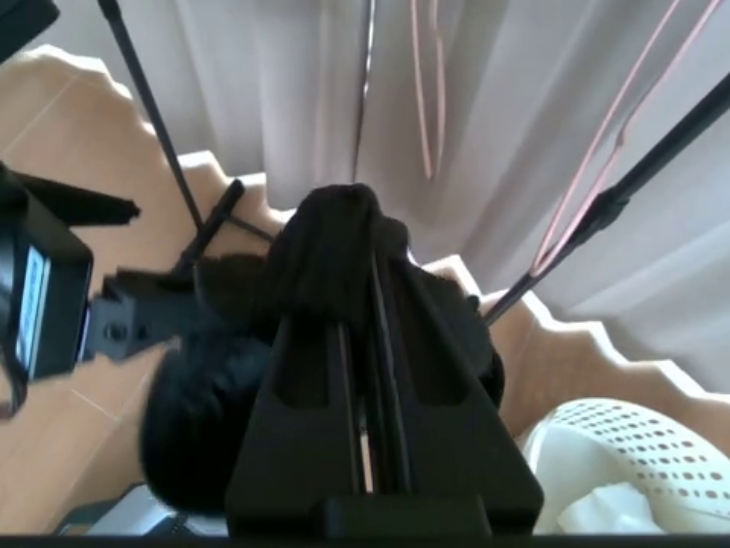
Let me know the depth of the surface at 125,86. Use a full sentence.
Along the camera's viewing axis, the surface at 125,86 is 1523 mm out.
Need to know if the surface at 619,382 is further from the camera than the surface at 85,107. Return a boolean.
false
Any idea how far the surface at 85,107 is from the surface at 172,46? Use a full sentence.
The actual distance between the surface at 85,107 and the surface at 172,46 is close to 669 mm.
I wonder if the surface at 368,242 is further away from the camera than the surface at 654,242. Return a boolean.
false
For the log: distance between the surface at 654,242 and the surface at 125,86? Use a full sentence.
The vector from the surface at 654,242 to the surface at 125,86 has a length of 1516 mm.
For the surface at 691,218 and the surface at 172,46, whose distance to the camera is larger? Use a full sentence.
As for the surface at 691,218 and the surface at 172,46, the farther away is the surface at 172,46.
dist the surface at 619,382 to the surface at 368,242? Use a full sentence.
The distance separating the surface at 619,382 and the surface at 368,242 is roughly 1452 mm.
